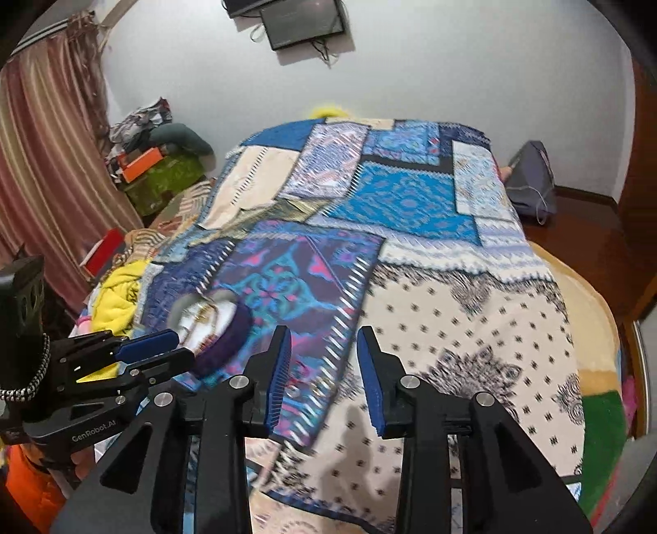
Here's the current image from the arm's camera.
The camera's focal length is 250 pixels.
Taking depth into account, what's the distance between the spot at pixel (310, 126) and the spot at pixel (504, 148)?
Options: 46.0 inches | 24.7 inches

46.0 inches

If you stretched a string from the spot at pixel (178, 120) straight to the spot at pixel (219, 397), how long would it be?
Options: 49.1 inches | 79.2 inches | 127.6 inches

79.2 inches

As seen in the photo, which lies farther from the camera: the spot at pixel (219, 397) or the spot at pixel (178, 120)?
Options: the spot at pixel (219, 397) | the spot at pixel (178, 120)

the spot at pixel (178, 120)

